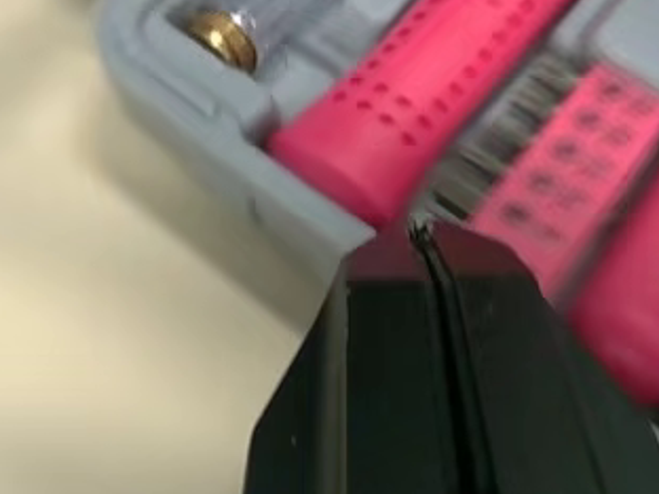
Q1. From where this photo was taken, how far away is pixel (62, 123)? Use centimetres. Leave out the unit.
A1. 13.9

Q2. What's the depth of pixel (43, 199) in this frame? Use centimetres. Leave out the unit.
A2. 13.5

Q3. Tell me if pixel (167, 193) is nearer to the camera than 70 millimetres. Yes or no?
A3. No.

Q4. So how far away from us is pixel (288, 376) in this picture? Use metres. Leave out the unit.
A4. 0.071

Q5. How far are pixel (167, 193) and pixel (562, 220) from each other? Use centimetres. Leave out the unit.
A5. 6.3

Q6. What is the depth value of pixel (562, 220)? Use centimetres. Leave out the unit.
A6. 12.4

